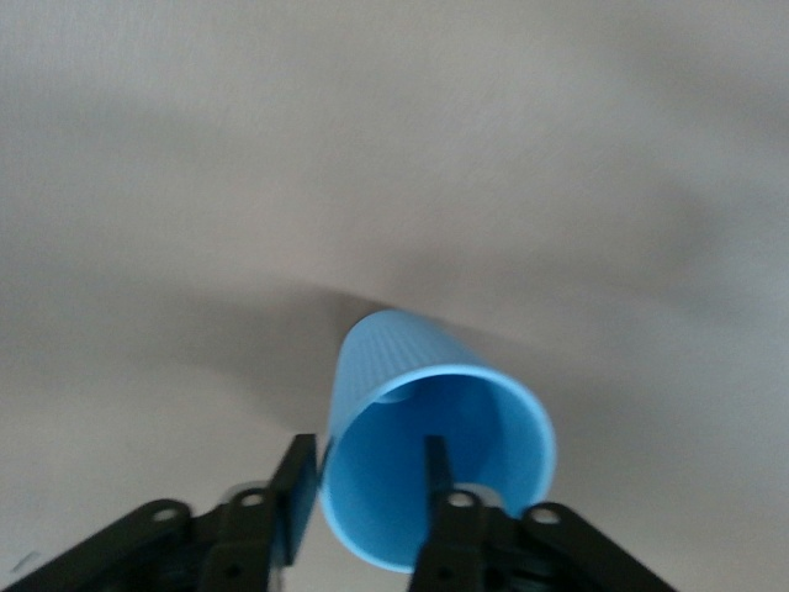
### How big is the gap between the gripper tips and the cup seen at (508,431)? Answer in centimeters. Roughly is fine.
The separation between the fingertips and the cup seen at (508,431) measures 6 centimeters.

